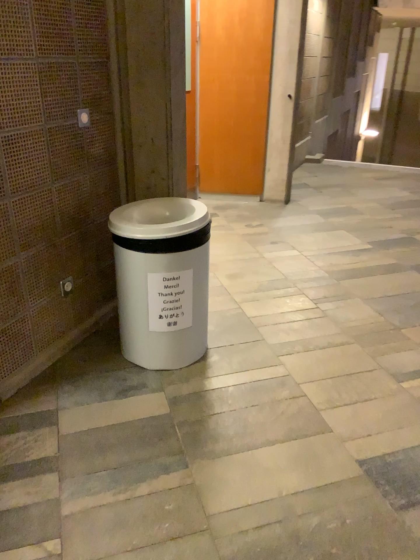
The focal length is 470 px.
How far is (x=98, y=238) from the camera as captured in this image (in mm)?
2447

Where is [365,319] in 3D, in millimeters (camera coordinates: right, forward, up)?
(890, 2654, -259)

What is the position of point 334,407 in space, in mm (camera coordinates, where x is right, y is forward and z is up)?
(537, 1991, -568)

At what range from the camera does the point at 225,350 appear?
2.38 meters

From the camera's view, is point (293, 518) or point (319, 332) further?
point (319, 332)

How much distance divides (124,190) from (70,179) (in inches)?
17.6

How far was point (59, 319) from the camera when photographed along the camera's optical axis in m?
2.27

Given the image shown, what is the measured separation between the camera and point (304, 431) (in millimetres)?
1868

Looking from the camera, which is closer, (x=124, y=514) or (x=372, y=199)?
(x=124, y=514)

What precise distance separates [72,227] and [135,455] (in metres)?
1.09

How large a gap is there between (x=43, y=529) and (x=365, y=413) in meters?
1.29

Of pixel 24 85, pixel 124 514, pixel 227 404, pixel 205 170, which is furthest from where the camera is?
pixel 205 170

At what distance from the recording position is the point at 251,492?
1601 millimetres

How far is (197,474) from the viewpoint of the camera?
1.66m

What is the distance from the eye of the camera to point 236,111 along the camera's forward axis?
450 cm

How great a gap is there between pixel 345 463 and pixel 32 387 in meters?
1.35

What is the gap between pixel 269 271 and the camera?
3254 millimetres

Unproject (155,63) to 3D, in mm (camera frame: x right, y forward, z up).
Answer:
(-250, 2162, 977)

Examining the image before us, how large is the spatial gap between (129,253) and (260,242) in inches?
75.6

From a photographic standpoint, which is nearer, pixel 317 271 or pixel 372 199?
pixel 317 271

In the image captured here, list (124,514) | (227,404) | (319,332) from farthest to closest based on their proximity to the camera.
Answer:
(319,332) → (227,404) → (124,514)

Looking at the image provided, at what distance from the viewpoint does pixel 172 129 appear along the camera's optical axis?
234 centimetres

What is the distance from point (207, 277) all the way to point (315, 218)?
64.7 inches
